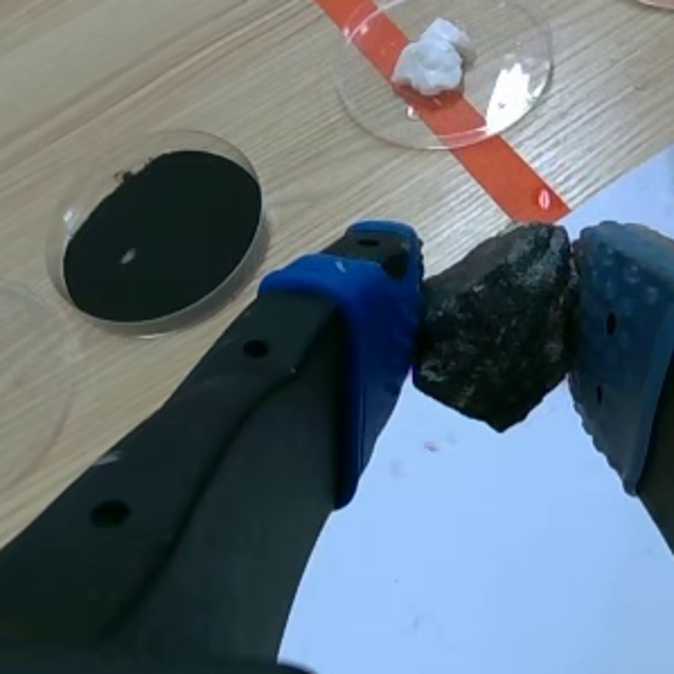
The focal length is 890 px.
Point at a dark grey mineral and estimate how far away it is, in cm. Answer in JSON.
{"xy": [494, 350], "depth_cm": 13.8}
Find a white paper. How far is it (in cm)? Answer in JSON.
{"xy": [494, 621], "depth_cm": 25.9}
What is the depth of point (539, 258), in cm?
13.7
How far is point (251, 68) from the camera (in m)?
0.39
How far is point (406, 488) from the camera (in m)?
0.28
